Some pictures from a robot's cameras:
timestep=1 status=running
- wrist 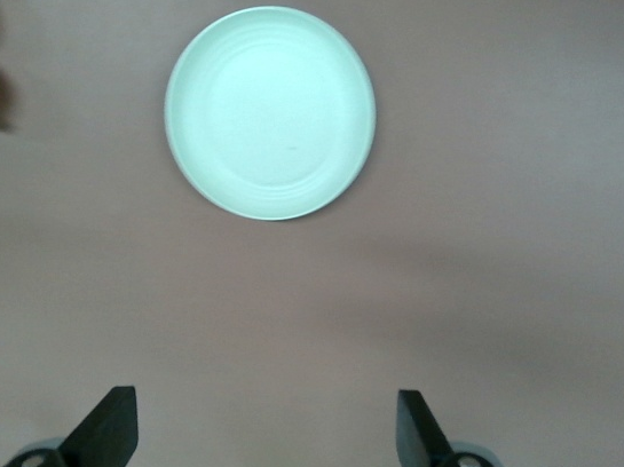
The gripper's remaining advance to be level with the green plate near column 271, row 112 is 0.361 metres.
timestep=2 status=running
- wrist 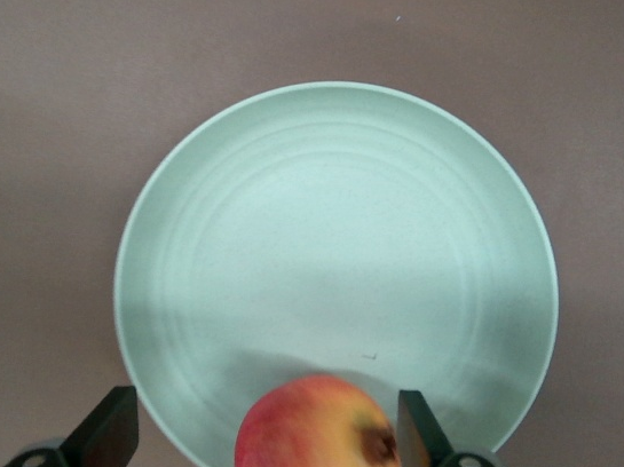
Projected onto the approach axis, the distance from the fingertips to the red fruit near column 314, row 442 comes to 0.019 metres.
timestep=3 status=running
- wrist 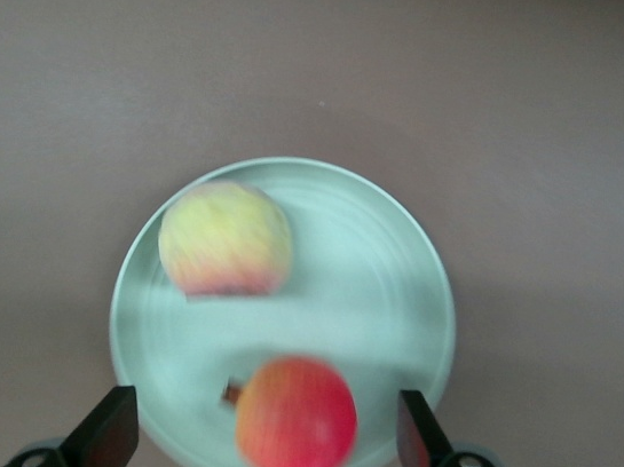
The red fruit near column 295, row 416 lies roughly 0.095 metres from the fingertips.
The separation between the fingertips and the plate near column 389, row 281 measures 0.171 metres.
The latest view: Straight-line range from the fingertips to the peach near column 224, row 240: 0.103 metres.
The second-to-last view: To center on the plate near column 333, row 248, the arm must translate right.
